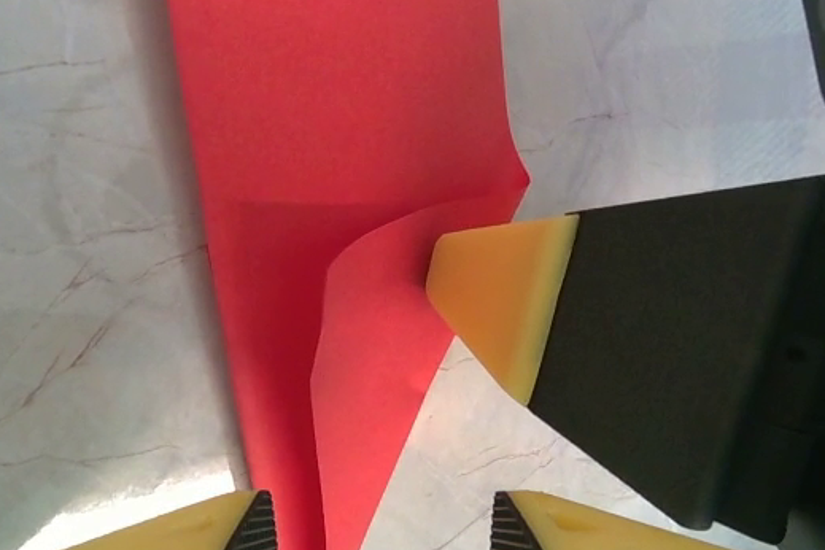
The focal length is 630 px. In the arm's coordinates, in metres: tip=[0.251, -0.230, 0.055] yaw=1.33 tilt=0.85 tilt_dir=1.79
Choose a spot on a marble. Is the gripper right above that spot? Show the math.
Marble: pixel (56, 410)
Where the gripper would land: (241, 456)
Gap right in the image ~ -0.033 m
Gap up in the image ~ 0.016 m
Image right, in the arm's axes = (cos(yaw), sin(yaw)) = (cos(1.33), sin(1.33)) = (0.238, 0.971)
Image up, in the arm's axes = (-sin(yaw), cos(yaw)) = (-0.971, 0.238)
Move = gap right * image right + gap up * image up = -0.033 * (0.238, 0.971) + 0.016 * (-0.971, 0.238) = (-0.023, -0.028) m
New position = tip + move = (0.251, -0.230) + (-0.023, -0.028) = (0.228, -0.258) m
Distance to move = sqrt((-0.023)**2 + (-0.028)**2) = 0.036 m
Lined up (within 0.02 m)? 0.036 >= 0.02, so no
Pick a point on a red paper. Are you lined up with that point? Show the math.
Red paper: pixel (339, 23)
Where the gripper would land: (241, 456)
Gap right in the image ~ 0.024 m
Gap up in the image ~ 0.084 m
Image right, in the arm's axes = (cos(yaw), sin(yaw)) = (cos(1.33), sin(1.33)) = (0.238, 0.971)
Image up, in the arm's axes = (-sin(yaw), cos(yaw)) = (-0.971, 0.238)
Move = gap right * image right + gap up * image up = 0.024 * (0.238, 0.971) + 0.084 * (-0.971, 0.238) = (-0.076, 0.043) m
New position = tip + move = (0.251, -0.230) + (-0.076, 0.043) = (0.175, -0.187) m
Distance to move = sqrt((-0.076)**2 + 0.043**2) = 0.087 m
Lined up (within 0.02 m)? 0.087 >= 0.02, so no
